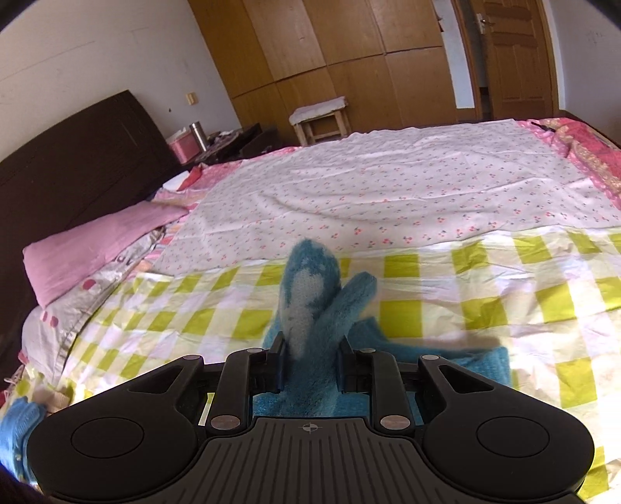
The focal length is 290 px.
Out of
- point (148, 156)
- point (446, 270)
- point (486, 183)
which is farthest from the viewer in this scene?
point (148, 156)

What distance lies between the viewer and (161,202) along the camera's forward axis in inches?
42.44

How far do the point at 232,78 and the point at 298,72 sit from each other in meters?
0.56

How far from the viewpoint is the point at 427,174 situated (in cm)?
62.9

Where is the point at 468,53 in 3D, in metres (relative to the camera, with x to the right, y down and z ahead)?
(1.288, -1.765, 1.617)

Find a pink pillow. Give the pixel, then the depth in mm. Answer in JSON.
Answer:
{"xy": [89, 248], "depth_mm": 763}

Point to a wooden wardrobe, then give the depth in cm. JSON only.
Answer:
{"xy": [311, 50], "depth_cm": 159.8}

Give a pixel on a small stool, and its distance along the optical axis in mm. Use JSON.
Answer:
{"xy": [320, 118], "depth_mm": 1725}

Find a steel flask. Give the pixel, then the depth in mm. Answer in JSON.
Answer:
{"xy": [197, 136], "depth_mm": 1383}

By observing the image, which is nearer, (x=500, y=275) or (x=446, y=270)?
(x=500, y=275)

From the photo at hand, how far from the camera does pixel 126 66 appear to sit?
3.584 feet

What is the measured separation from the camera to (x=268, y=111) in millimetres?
2017

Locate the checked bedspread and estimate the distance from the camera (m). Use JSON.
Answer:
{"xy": [446, 310], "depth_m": 0.336}

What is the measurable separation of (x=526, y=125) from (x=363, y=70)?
4.291 feet

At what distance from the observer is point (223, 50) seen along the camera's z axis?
1703 millimetres

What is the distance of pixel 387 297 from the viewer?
38.7 centimetres

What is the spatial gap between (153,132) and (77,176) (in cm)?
50.7

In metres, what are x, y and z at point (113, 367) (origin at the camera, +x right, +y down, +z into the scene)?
(-0.388, 0.194, 0.448)

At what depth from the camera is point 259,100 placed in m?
1.97

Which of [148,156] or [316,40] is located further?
[316,40]

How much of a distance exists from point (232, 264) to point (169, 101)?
152.7 centimetres

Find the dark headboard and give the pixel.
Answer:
(70, 163)

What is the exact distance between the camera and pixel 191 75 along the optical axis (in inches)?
63.08
